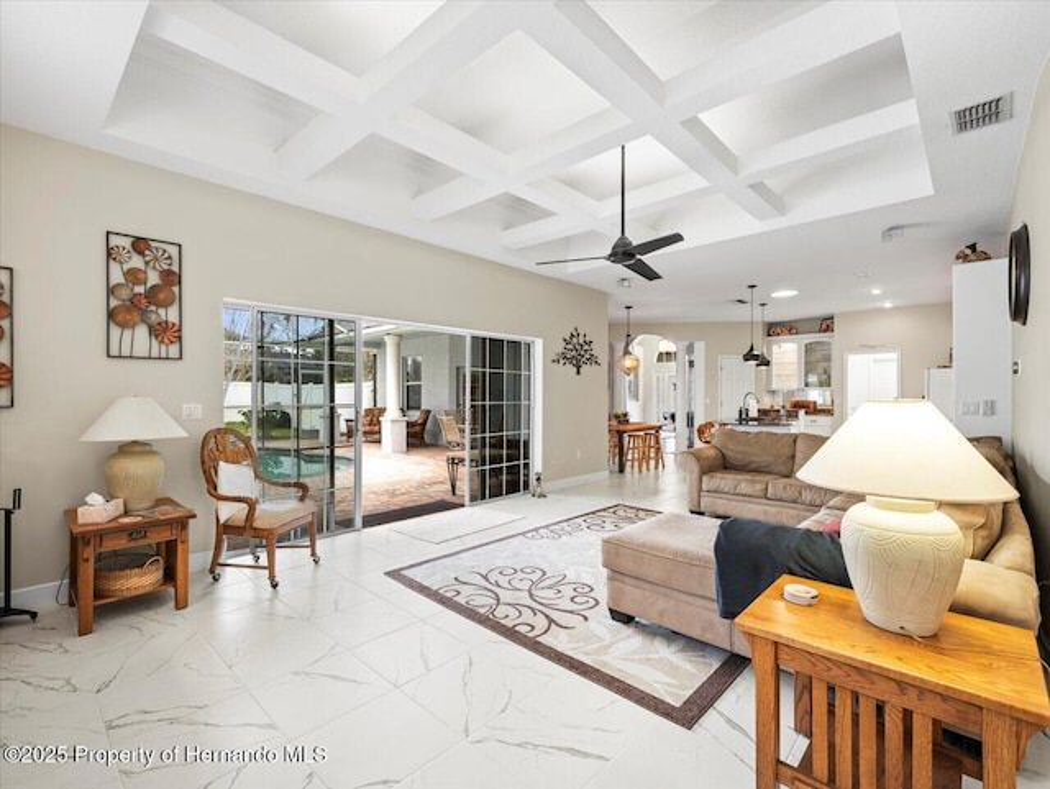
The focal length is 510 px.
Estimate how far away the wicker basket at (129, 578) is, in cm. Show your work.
Edges: (94, 576), (163, 571)
Actual size ≈ 39.5 cm
Apparent size = √((163 − 94)² + (576 − 571)²) = 69 px
Distance = focal length × actual size / apparent size = 510 × 39.5 / 69 = 292.0 cm
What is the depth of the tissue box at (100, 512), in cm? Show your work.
Edges: (76, 517), (124, 508)
Actual size ≈ 27.7 cm
Apparent size = √((124 − 76)² + (517 − 508)²) = 49 px
Distance = focal length × actual size / apparent size = 510 × 27.7 / 49 = 288.3 cm
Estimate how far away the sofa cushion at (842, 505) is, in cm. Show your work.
Edges: (837, 516), (864, 497)
Actual size ≈ 23.4 cm
Apparent size = √((864 − 837)² + (516 − 497)²) = 33 px
Distance = focal length × actual size / apparent size = 510 × 23.4 / 33 = 361.6 cm
